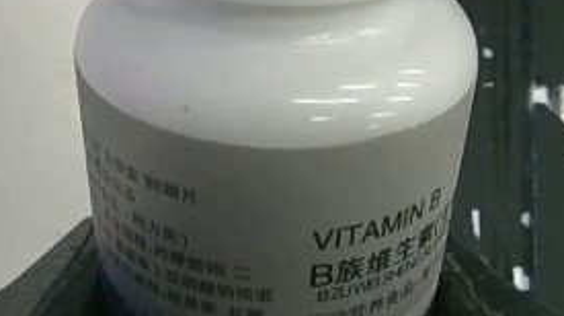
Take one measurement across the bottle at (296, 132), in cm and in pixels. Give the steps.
Actual size ≈ 4.7 cm
Endpoints: (81, 101), (460, 156)
Apparent size = √((460 - 81)² + (156 - 101)²) = 383 px
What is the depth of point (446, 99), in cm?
9.2
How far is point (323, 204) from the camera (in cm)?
8.9
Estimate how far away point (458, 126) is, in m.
0.097
